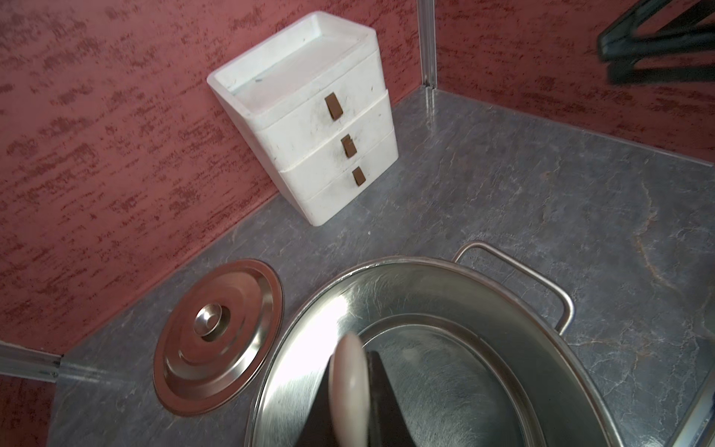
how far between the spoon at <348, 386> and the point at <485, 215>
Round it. Straight line: 0.46 m.
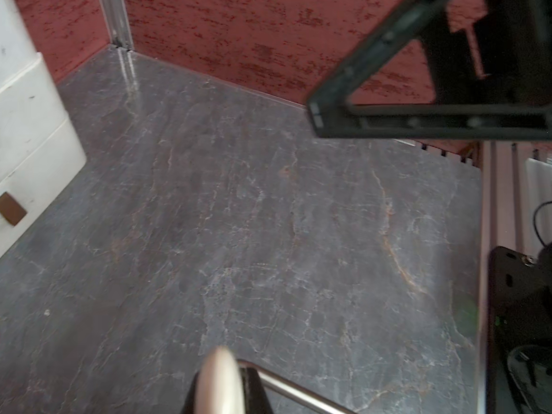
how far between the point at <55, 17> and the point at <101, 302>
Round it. Straight line: 0.50 m.
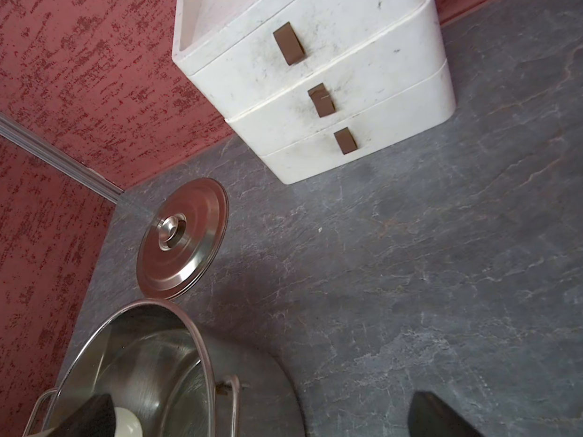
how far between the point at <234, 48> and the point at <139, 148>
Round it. Straight line: 0.55 m.
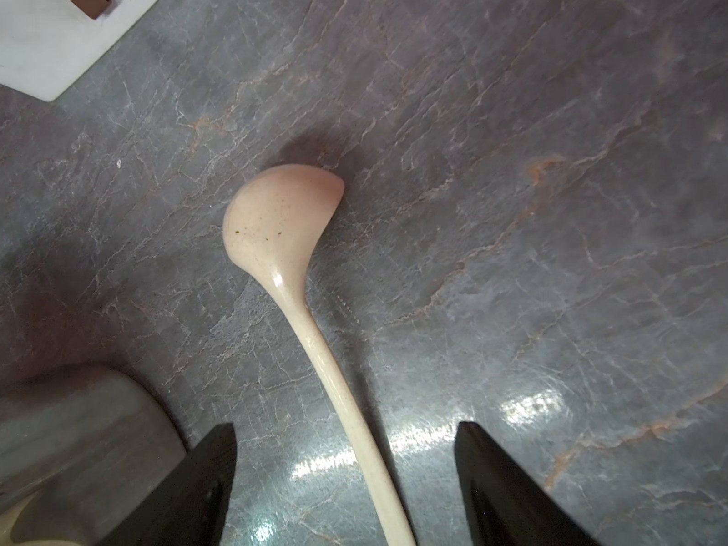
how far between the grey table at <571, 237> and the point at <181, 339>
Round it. Straight line: 0.30 m.
